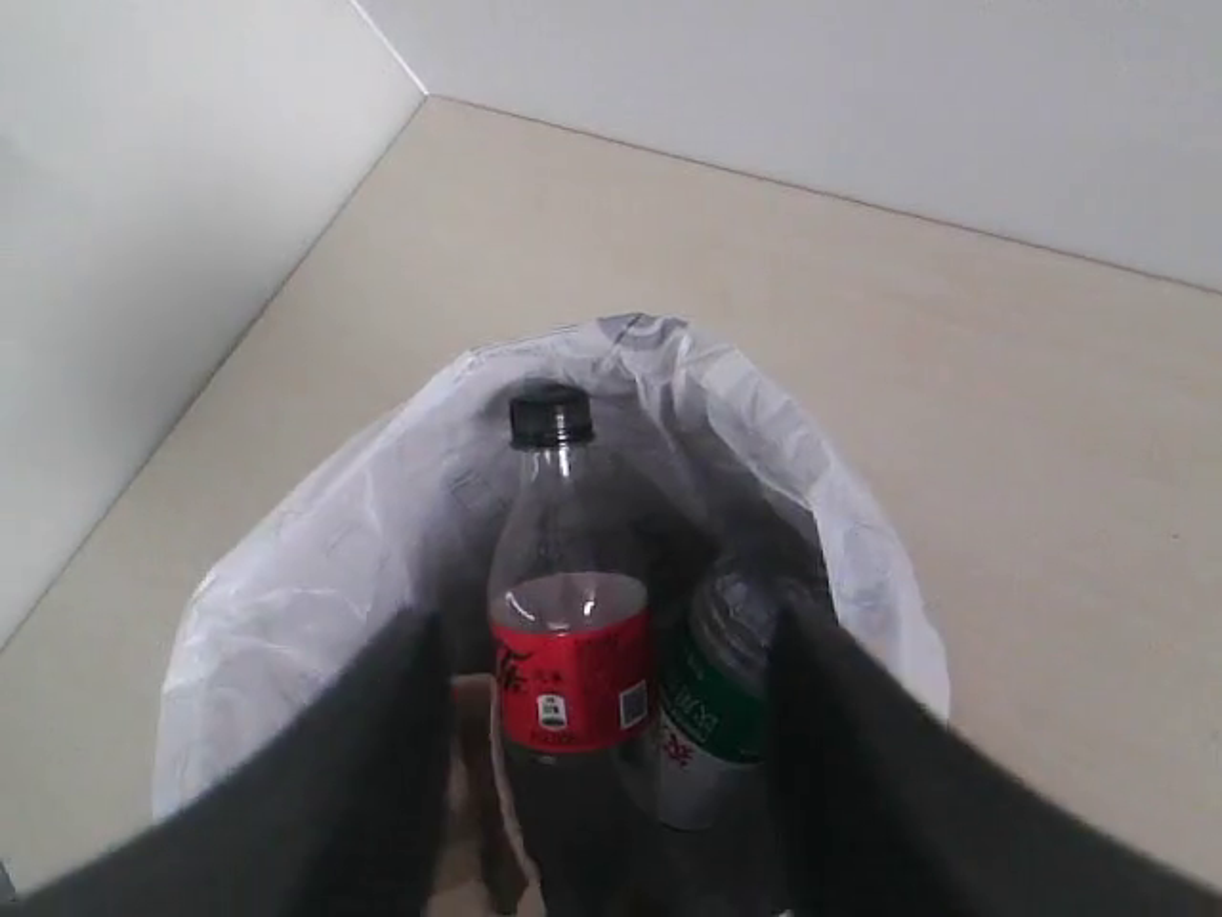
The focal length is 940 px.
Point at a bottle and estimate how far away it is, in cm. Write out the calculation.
Position in the image: (566, 583)
Edge pixels: (497, 656), (651, 639)
Size in the image = √((651 - 497)² + (656 - 639)²) = 155 px
Actual size ≈ 5.7 cm
Distance from the camera = focal length · actual size / size in the image = 940 · 5.7 / 155 = 34.6 cm
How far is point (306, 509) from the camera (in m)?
0.352
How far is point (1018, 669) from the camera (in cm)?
45.3
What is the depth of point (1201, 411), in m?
0.470
